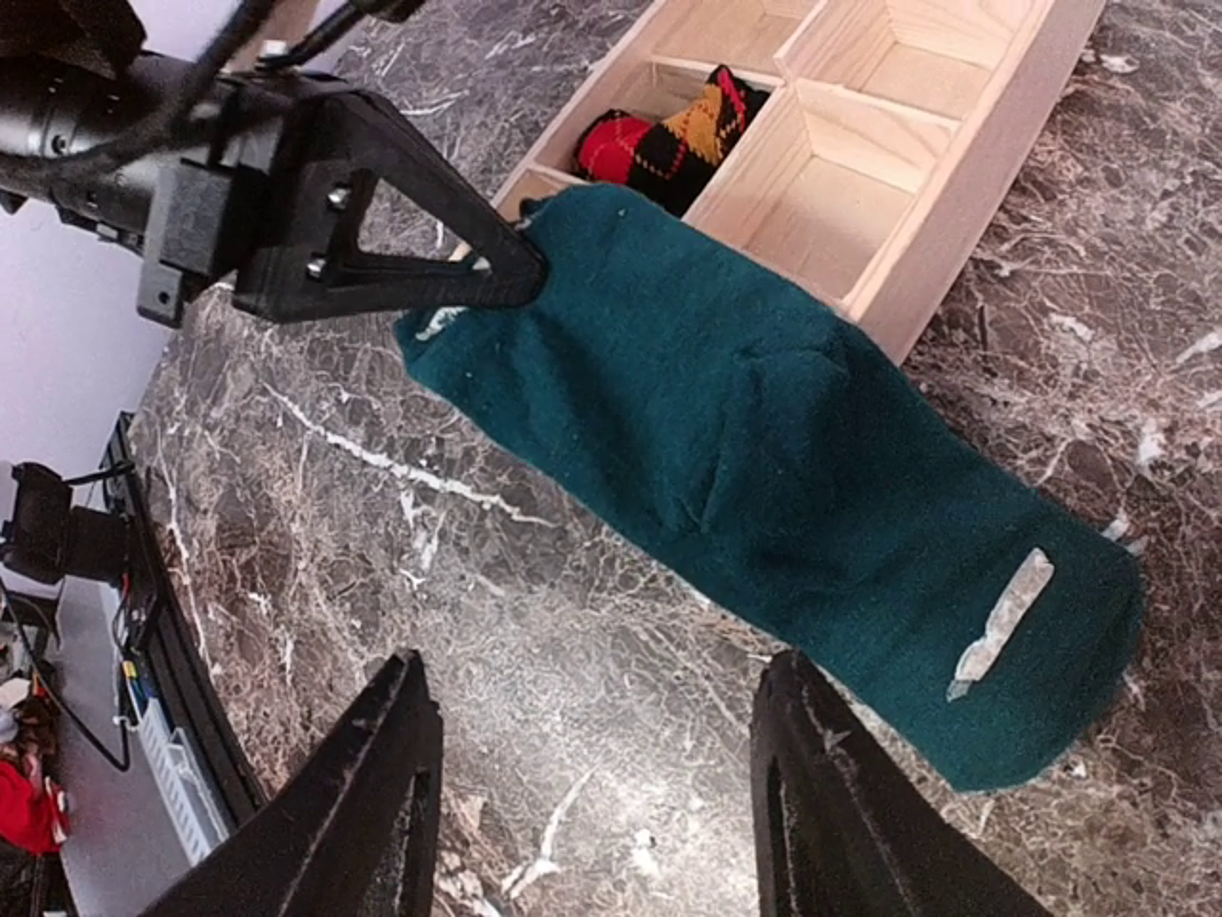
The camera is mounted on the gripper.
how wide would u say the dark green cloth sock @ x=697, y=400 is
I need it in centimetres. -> ~7.8cm.
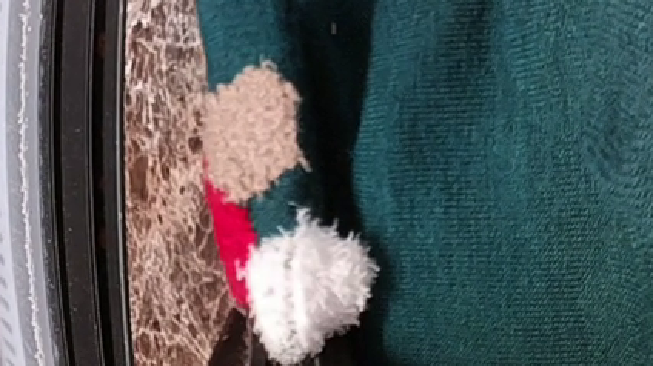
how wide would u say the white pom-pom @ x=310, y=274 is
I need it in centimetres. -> ~1.9cm.
